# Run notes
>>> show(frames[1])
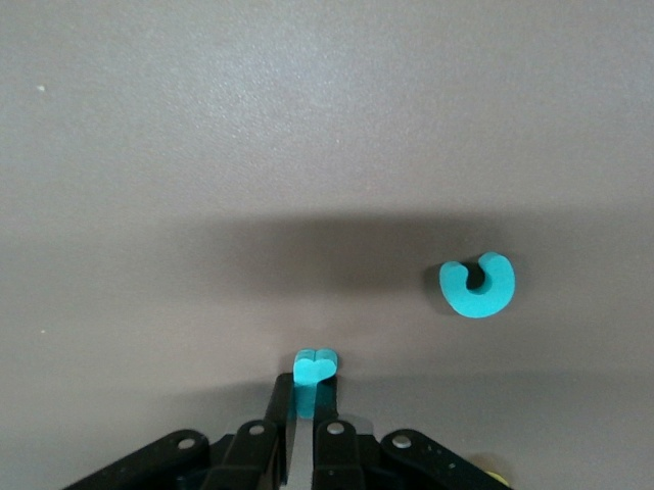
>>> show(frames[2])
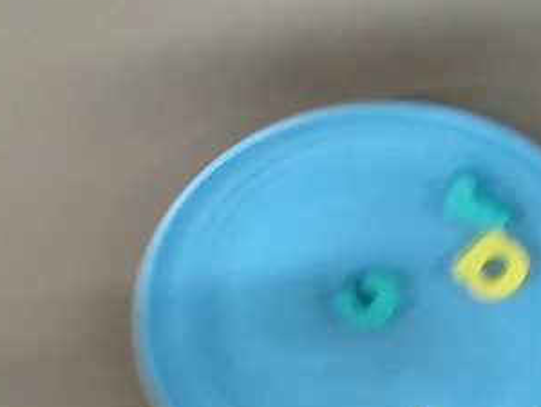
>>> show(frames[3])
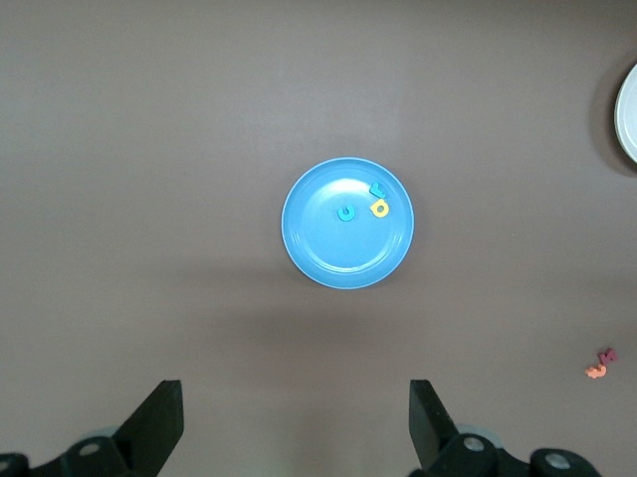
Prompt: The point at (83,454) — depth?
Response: Estimated at 10.0 cm.

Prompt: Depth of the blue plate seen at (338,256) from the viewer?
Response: It's about 60.1 cm away.

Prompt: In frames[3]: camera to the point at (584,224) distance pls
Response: Roughly 60.9 cm.

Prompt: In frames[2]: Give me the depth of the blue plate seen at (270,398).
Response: Roughly 30.8 cm.

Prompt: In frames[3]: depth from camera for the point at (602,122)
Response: 58.5 cm from the camera.

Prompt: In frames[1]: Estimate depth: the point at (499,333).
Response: The point at (499,333) sits about 15.0 cm away.

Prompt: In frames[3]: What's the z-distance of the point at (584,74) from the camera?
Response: Estimated at 57.3 cm.

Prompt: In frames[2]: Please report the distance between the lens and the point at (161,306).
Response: Its depth is about 28.9 cm.

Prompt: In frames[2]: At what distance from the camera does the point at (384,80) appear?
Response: It's 26.6 cm away.

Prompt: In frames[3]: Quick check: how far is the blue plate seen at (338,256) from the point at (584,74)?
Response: It's about 46.0 cm.

